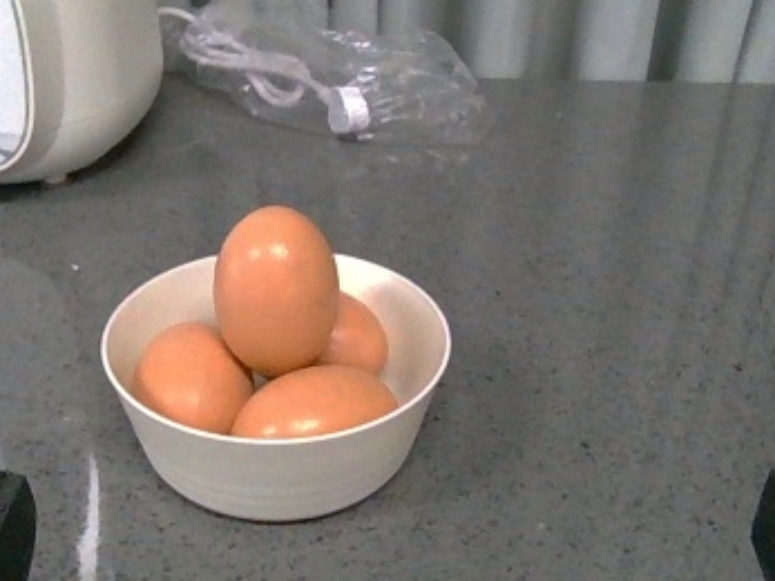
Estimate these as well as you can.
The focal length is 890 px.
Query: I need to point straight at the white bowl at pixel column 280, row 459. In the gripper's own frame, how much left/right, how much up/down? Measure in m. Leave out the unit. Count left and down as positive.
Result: (0.016, 0.103)
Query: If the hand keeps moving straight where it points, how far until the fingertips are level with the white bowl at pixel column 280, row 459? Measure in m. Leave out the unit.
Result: 0.128
